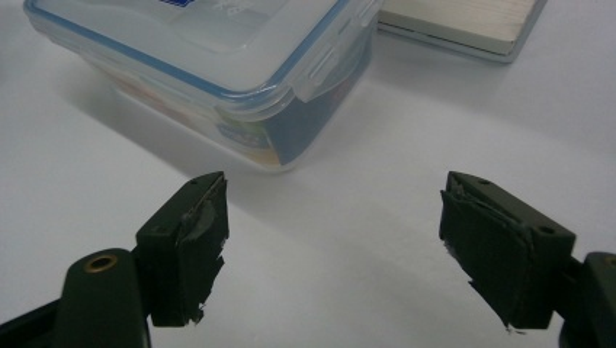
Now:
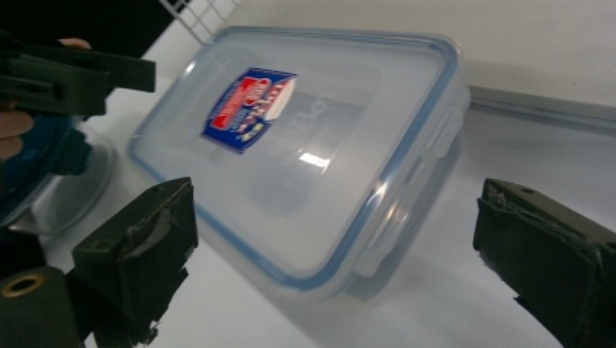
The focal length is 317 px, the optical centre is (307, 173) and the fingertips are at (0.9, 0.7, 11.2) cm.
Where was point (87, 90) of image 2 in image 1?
out of view
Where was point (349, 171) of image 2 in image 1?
[298, 9]
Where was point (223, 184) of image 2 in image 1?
[161, 30]
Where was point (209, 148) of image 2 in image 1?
[145, 2]
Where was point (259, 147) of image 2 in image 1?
[204, 1]
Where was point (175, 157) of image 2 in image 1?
[98, 11]
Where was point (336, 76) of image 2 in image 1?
out of view
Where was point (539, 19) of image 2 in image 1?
out of view
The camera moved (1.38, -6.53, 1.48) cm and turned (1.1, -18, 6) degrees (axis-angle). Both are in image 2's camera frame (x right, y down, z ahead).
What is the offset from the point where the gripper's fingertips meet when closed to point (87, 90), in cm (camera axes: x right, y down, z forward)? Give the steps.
Same point in image 1: out of view, so can't triangulate
Depth by eye: about 17.4 cm
Right of the camera = (x - centre x) * depth / focal length = (87 - 307) * 17.4 / 317 = -12.1 cm
Down from the camera = (y - centre y) * depth / focal length = (90 - 173) * 17.4 / 317 = -4.6 cm
From the fingertips = (right, down, depth) - fingertips = (-12.1, -4.6, 17.4) - (0.9, 0.7, 11.2) = (-13.0, -5.3, 6.2) cm
Between the fingers? no
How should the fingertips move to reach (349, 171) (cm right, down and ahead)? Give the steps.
Same point in image 1: (298, 9)
Lens distortion: small
Without the rotation = (298, 9) rotated by (-1.1, 18, -6) degrees = (382, 8)
Disparity in y = 8 - 171 = -163 px
Pixels from centre = 8 - 173 = -165 px
Depth = (focal length * move down - pixels from centre * move ahead) / disparity = (317 * (-6.53) - (-165) * 1.48) / (-163) = (-2070.01 - (-244.2)) / (-163) = -1825.81 / (-163) = 11.2 cm
Right of the camera = (x - centre x) * depth / focal length = (349 - 307) * 11.2 / 317 = 1.5 cm
Down from the camera = (y - centre y) * depth / focal length = (171 - 173) * 11.2 / 317 = -0.1 cm
From the fingertips = (right, down, depth) - fingertips = (1.5, -0.1, 11.2) - (0.9, 0.7, 11.2) = (0.6, -0.8, 0.0) cm
Between the fingers? yes
